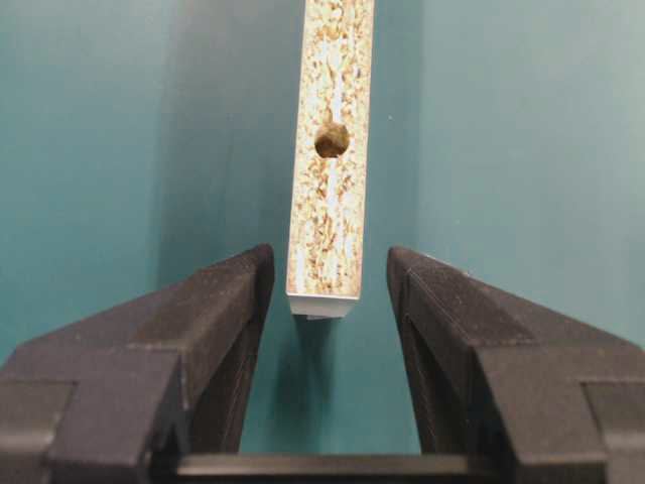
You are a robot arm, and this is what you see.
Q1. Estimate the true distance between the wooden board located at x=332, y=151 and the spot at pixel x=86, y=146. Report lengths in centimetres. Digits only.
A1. 8.1

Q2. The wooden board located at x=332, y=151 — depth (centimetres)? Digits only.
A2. 14.7

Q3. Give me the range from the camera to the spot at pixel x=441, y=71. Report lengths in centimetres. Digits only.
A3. 19.5

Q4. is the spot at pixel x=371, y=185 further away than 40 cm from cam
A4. No.

